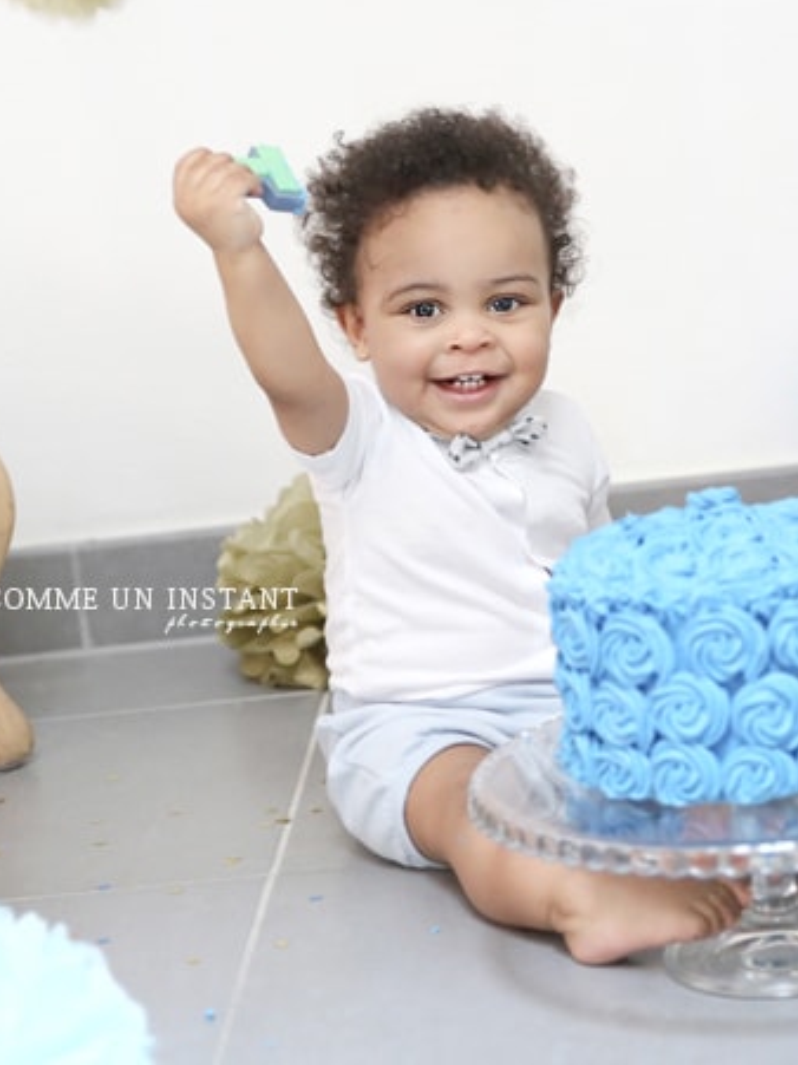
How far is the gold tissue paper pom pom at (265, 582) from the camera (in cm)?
224.2
